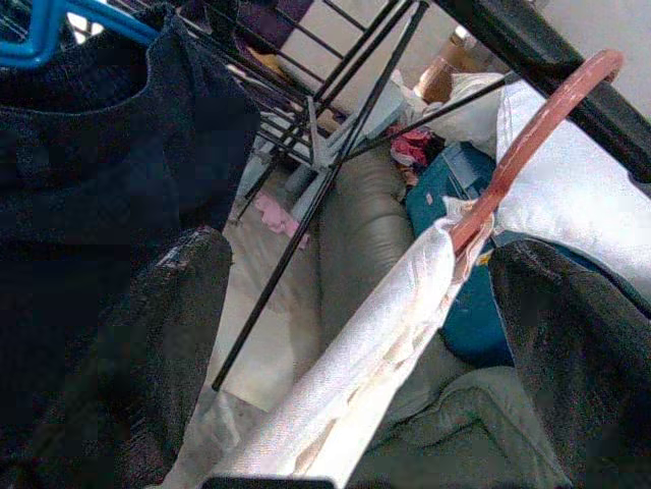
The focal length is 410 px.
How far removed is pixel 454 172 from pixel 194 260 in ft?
3.167

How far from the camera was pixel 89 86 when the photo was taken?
7.99 inches

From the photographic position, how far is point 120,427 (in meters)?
0.061

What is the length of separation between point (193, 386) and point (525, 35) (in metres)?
0.299

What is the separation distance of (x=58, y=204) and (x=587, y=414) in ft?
0.728

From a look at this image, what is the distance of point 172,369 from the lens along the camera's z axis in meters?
0.071

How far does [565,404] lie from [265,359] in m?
0.940

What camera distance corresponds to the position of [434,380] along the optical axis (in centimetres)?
68.7

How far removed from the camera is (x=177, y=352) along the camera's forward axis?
0.073 m

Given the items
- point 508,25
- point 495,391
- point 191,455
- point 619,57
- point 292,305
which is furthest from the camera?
point 292,305

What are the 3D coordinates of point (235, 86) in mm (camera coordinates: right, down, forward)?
(-58, -101, 269)

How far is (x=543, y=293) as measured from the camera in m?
0.080

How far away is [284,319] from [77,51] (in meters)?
0.931

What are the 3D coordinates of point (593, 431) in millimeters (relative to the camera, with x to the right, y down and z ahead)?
(44, 31, 68)

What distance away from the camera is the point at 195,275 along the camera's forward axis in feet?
0.260

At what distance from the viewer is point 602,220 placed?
0.606 meters

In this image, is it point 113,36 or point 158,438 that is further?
point 113,36

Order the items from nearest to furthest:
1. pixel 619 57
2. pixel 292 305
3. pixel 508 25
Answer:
pixel 619 57
pixel 508 25
pixel 292 305

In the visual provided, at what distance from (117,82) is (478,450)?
25.73 inches

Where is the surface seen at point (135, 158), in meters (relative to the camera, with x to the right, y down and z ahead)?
(-0.101, -0.044, 0.220)

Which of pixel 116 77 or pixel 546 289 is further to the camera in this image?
pixel 116 77

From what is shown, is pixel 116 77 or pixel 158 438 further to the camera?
pixel 116 77

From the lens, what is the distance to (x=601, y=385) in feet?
0.209
